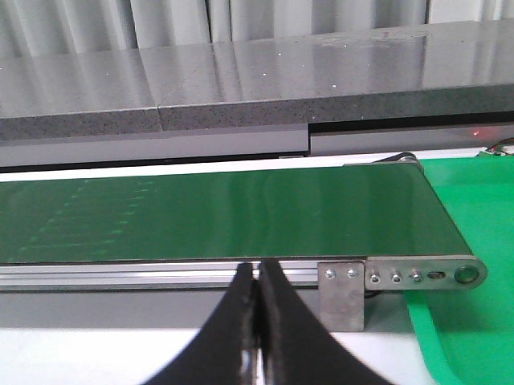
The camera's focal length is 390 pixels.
> Taking image rows numbered from the top, is the row of the green conveyor belt at pixel (225, 216) minus the row of the metal bracket at pixel (341, 293) positive or negative?
negative
> Does nudging the metal bracket at pixel (341, 293) toward the right edge of the picture mean closing in on the green conveyor belt at pixel (225, 216) sideways?
no
> If the photo were flipped upside down, which of the metal bracket at pixel (341, 293) or the green conveyor belt at pixel (225, 216) would end up nearer the top edge?
the metal bracket
> After swapping the green conveyor belt at pixel (225, 216) with the metal bracket at pixel (341, 293), is the green conveyor belt at pixel (225, 216) on the right or left side of the metal bracket at pixel (341, 293), as seen by the camera?
right
